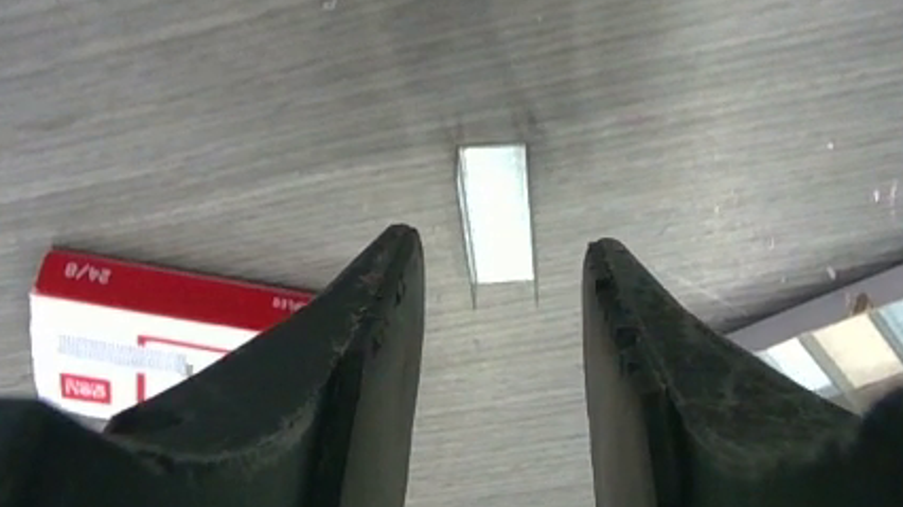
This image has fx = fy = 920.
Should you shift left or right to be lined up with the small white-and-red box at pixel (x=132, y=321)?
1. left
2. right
1
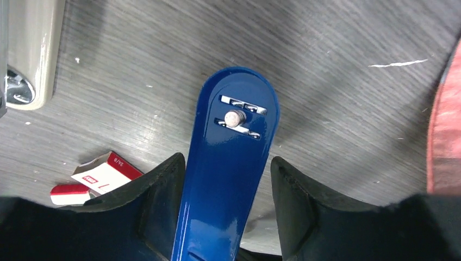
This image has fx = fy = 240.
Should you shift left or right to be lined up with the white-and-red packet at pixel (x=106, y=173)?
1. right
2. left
2
